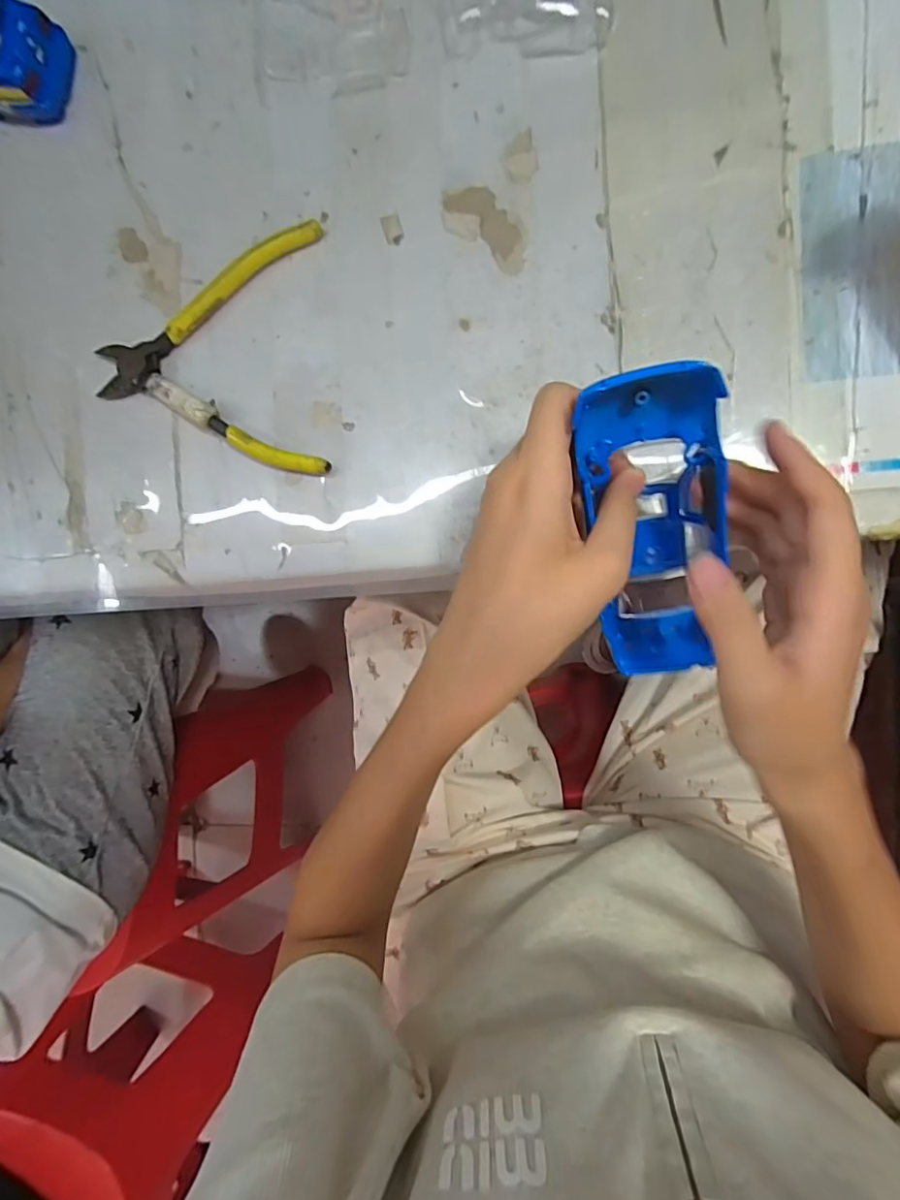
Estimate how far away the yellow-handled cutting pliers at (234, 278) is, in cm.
30.6
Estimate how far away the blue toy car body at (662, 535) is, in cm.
23.4
